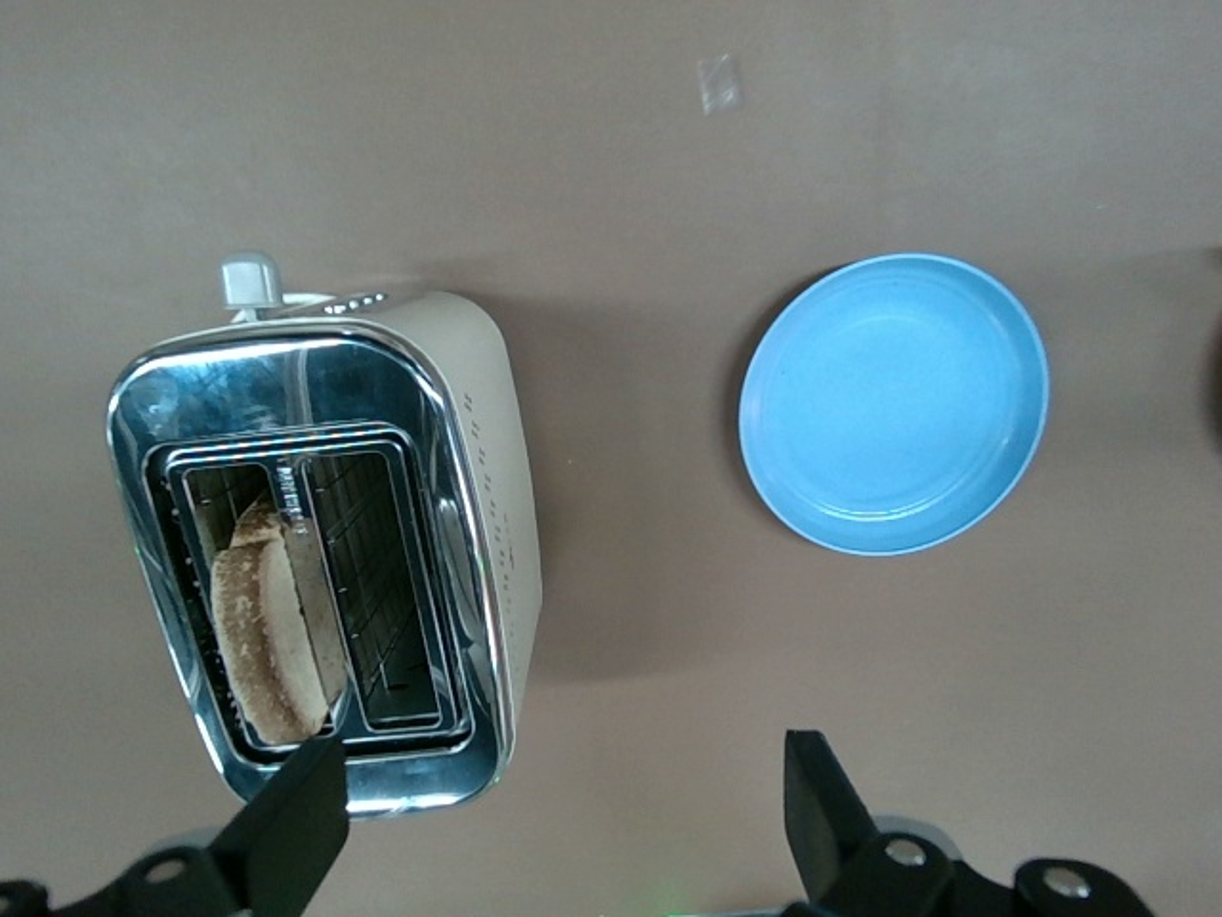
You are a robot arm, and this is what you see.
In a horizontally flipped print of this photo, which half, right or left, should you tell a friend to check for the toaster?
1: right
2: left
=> 1
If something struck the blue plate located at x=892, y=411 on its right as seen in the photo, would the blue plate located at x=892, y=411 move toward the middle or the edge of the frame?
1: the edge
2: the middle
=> 2
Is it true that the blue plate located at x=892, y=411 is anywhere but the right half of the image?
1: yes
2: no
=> 2
